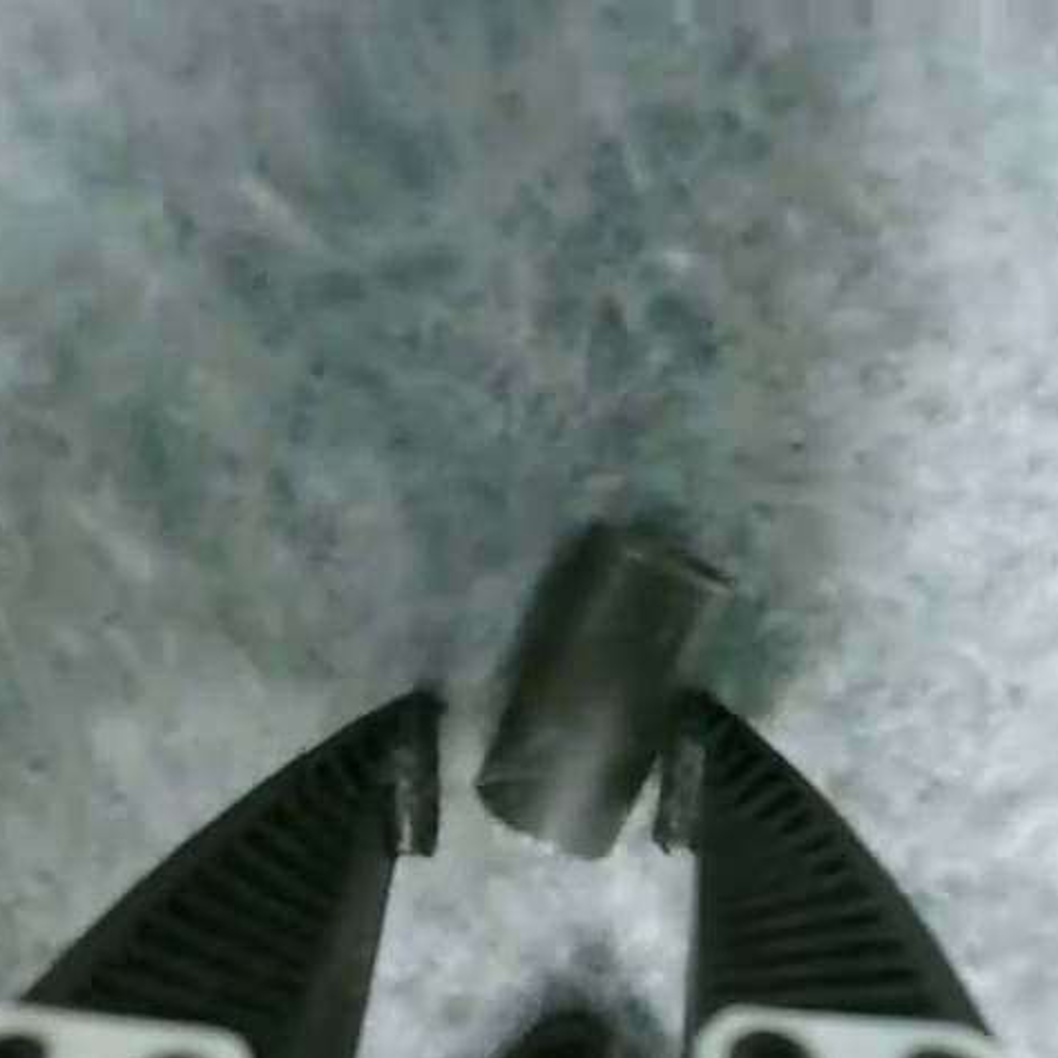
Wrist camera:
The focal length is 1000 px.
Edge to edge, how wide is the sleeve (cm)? About 2.0cm
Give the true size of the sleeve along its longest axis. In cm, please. About 3.9cm
